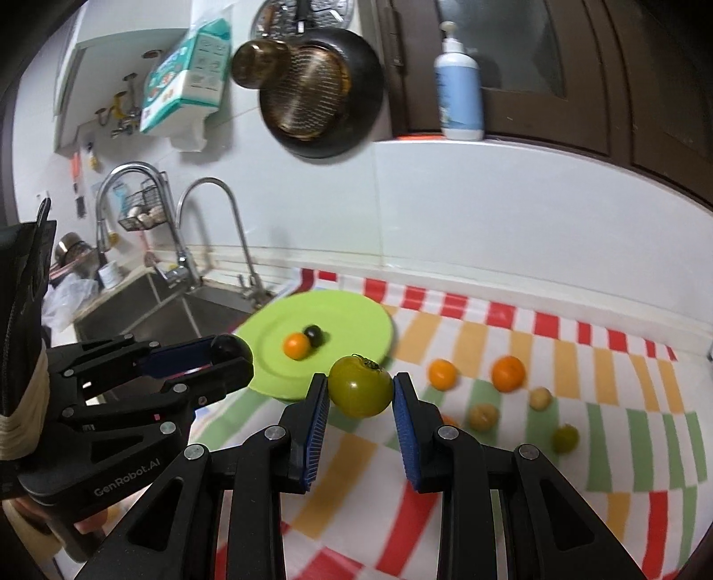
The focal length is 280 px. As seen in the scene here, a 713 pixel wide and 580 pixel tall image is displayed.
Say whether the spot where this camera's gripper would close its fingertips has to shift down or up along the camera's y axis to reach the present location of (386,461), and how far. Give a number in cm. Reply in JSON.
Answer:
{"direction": "down", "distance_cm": 10.3}

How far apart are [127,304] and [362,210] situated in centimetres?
75.6

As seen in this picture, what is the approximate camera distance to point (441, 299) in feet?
1.35

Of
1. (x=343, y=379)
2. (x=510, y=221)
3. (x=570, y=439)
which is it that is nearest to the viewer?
(x=343, y=379)

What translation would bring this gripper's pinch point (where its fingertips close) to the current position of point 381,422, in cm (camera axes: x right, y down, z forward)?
(2.0, 7.9, 13.0)

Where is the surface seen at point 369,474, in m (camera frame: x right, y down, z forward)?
(0.008, 0.148, 0.211)

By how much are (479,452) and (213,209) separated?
711 millimetres

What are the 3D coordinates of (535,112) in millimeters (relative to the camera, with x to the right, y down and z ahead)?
(258, -287, 267)

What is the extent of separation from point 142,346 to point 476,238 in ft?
1.31

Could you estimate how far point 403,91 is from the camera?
0.34 metres

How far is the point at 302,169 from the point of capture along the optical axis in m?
0.42

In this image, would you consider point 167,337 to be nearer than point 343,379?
No

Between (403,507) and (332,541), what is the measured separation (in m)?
0.07

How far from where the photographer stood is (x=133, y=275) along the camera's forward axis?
0.78 metres

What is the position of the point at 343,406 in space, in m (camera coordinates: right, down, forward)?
(-0.007, 0.042, 0.111)

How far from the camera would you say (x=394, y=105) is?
1.170 ft

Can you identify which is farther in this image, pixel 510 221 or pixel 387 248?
pixel 387 248

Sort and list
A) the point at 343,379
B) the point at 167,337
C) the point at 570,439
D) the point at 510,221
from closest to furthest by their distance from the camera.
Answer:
the point at 343,379 < the point at 570,439 < the point at 510,221 < the point at 167,337

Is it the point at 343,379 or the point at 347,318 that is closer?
the point at 343,379

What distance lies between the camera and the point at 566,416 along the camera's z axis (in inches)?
8.65

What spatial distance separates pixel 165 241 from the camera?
81.7 cm

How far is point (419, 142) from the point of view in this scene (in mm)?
322

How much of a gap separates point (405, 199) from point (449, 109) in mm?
152

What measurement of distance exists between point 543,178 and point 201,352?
40.7 centimetres

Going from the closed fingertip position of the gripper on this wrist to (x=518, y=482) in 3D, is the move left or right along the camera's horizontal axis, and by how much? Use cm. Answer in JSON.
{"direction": "right", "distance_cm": 4.2}

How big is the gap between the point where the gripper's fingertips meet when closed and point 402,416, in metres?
0.04

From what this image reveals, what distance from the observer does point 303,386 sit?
29.3cm
